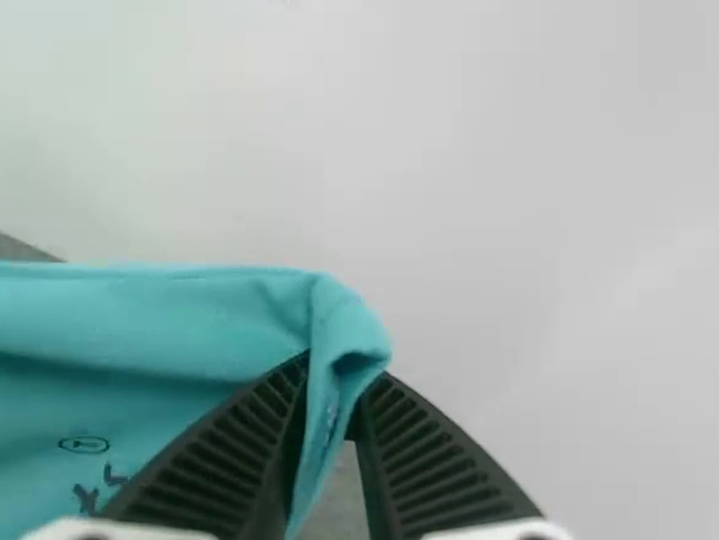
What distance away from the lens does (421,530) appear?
0.083 m

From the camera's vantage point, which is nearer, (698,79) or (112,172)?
(698,79)

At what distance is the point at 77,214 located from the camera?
552 mm

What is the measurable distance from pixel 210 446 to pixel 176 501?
1.2 centimetres

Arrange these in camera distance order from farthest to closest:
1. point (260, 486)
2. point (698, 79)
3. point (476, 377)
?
point (476, 377), point (698, 79), point (260, 486)

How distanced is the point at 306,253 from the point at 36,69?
0.283m

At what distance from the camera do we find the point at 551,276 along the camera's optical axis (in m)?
0.549

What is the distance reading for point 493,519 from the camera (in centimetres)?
8.3

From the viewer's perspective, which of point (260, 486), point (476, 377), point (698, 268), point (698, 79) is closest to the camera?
point (260, 486)

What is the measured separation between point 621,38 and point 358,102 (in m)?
0.218

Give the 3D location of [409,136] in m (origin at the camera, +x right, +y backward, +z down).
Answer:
(0.046, -0.505, -0.122)

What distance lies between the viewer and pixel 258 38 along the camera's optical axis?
466mm

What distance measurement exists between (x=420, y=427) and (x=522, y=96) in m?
0.420

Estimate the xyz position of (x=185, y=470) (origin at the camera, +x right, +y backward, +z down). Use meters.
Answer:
(-0.028, -0.090, 0.032)

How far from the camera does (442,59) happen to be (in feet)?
1.535

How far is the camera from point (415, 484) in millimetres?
92

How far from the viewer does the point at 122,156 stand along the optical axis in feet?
1.719

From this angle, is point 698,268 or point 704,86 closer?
point 704,86

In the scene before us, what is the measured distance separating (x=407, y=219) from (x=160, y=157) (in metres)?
0.242

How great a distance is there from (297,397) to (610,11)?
0.435 meters

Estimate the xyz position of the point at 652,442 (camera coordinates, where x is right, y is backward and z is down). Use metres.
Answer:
(0.304, -0.568, 0.179)

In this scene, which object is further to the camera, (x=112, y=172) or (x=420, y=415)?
(x=112, y=172)

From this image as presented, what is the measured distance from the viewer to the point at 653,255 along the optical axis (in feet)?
1.639
